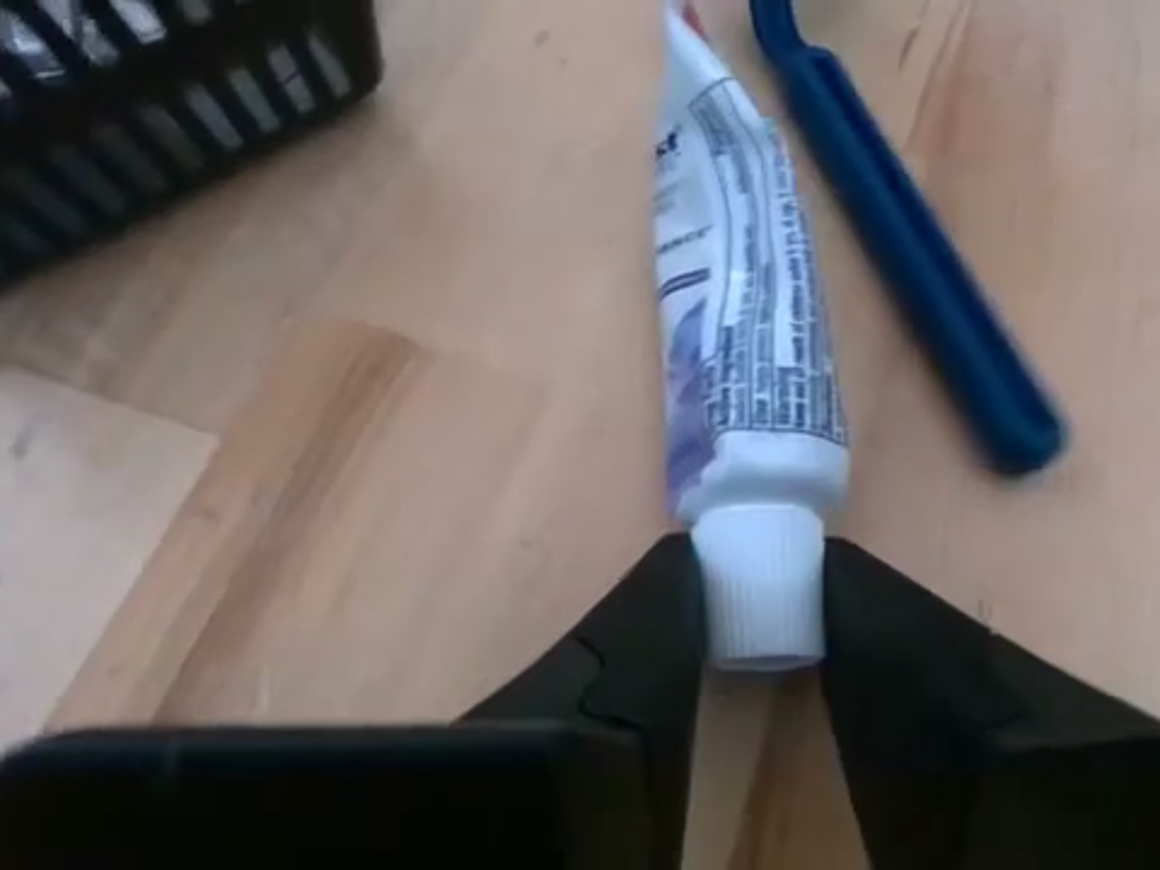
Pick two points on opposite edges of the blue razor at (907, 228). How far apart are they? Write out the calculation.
Real size ≈ 1.3 cm
Endpoints: (866, 253), (934, 212)
Size in the image = √((934 - 866)² + (253 - 212)²) = 79 px
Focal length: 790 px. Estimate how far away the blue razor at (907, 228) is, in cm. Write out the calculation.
Depth = focal length · real size / size in the image = 790 · 1.3 / 79 = 13.0 cm
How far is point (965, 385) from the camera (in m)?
0.119
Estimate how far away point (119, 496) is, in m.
0.118
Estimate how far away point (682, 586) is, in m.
0.089
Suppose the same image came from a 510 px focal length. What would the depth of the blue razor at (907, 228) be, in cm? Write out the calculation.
Depth = focal length · real size / size in the image = 510 · 1.3 / 79 = 8.4 cm
